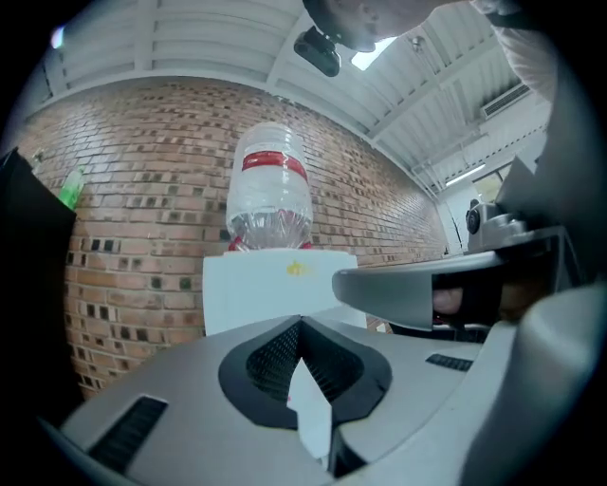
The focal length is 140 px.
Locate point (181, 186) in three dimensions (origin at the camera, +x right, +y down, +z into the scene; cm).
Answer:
(-52.1, -22.5, 47.9)

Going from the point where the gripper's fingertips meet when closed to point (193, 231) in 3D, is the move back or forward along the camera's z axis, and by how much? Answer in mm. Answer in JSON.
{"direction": "forward", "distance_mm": 348}

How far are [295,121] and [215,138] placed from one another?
82.9cm

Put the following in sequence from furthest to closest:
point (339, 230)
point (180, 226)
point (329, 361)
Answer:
point (339, 230) → point (180, 226) → point (329, 361)

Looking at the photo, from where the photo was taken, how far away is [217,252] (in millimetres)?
484

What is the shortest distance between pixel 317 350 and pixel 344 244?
81.0cm

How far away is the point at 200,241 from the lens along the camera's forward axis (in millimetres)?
462

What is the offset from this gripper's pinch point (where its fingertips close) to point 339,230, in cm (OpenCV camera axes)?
(20.8, -11.1, 76.0)

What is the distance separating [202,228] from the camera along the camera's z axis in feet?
1.576

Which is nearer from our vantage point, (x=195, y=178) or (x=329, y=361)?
(x=329, y=361)

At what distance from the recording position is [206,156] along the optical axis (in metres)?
0.581

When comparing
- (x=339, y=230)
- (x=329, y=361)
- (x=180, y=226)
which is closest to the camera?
(x=329, y=361)

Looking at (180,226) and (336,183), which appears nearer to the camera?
(180,226)

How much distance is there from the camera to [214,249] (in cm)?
48.3

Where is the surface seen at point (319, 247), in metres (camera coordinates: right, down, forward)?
(0.078, 0.041, 0.740)

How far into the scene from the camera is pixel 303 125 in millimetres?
1158

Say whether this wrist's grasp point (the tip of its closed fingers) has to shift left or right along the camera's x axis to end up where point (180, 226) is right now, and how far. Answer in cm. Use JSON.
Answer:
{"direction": "left", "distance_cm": 47.0}

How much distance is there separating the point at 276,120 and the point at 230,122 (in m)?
0.425

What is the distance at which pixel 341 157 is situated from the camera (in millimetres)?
1270

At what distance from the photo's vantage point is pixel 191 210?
47.6 centimetres

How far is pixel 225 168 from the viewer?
61.4 centimetres

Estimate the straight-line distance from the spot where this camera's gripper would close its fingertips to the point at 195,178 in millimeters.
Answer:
718

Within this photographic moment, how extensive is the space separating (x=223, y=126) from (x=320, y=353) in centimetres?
113.2

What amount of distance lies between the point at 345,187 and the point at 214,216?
0.964 m

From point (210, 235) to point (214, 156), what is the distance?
1.455 feet

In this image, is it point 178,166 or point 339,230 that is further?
point 339,230

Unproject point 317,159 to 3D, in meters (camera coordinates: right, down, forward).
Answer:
(0.103, -0.626, 1.039)
